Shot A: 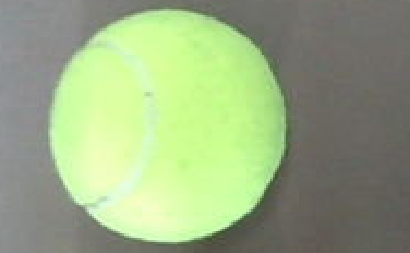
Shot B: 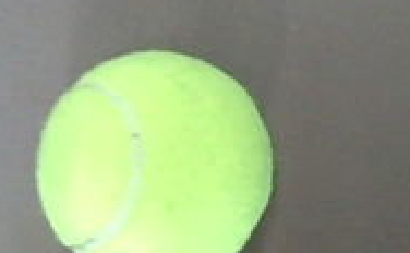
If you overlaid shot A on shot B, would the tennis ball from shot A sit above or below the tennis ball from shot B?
Above.
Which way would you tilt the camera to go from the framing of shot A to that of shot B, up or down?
Up.
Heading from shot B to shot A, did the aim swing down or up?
Down.
